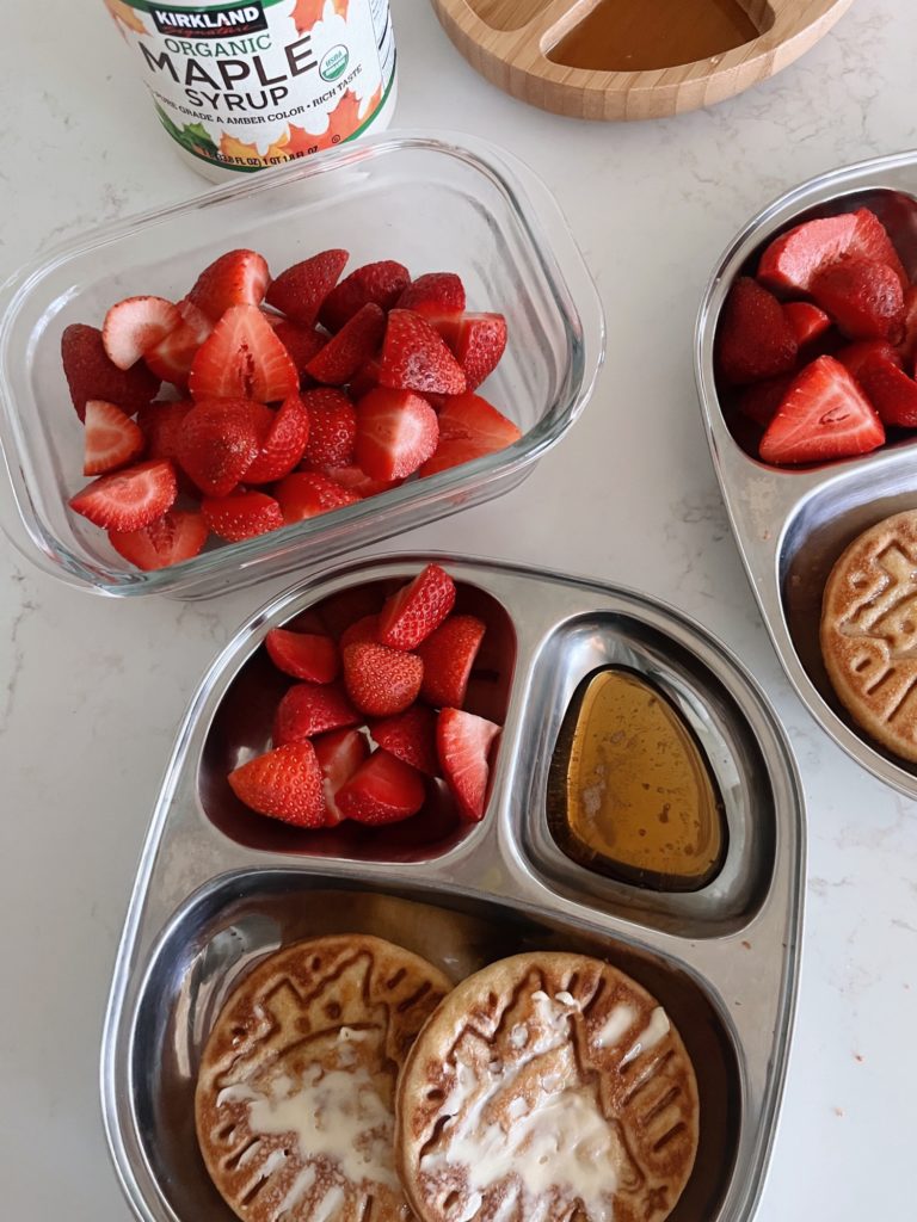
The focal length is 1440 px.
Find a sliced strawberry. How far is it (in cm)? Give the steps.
Pixel: (826, 250)
Opposite edges: (758, 265), (887, 236)
Apparent size = √((887 − 758)² + (265 − 236)²) = 132 px
Physical size ≈ 3.8 cm
Distance = focal length × physical size / apparent size = 1440 × 3.8 / 132 = 41.5 cm
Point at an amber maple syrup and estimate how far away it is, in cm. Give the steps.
Pixel: (633, 787)
Opposite edges: (588, 677), (679, 889)
Apparent size = √((679 − 588)² + (889 − 677)²) = 231 px
Physical size ≈ 6.5 cm
Distance = focal length × physical size / apparent size = 1440 × 6.5 / 231 = 40.5 cm
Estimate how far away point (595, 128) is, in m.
0.459
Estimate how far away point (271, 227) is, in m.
0.426
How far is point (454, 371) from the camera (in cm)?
39.0
